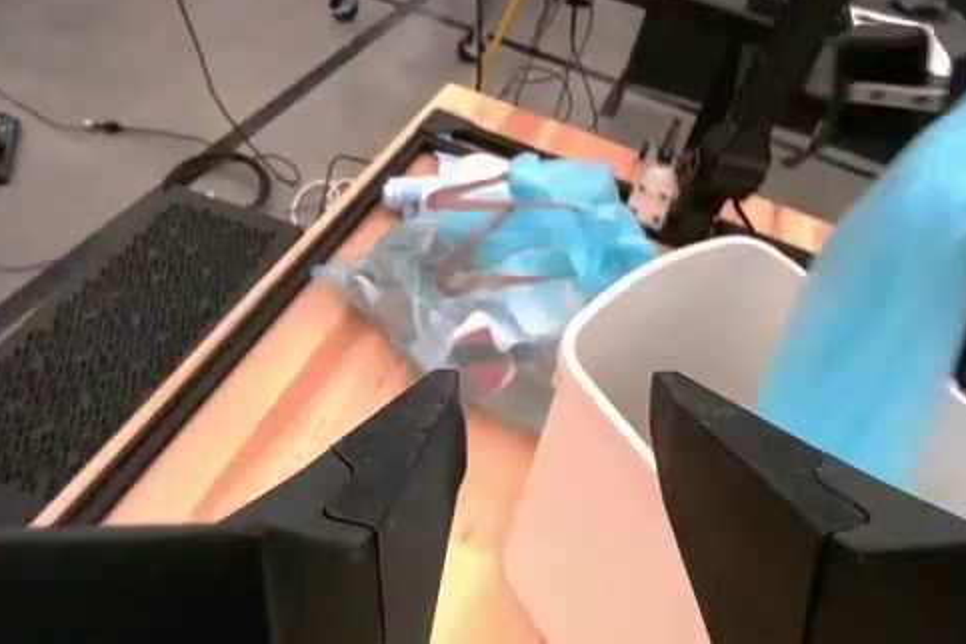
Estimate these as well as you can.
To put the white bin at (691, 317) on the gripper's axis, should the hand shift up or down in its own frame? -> down
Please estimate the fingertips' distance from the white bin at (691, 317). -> 308 mm
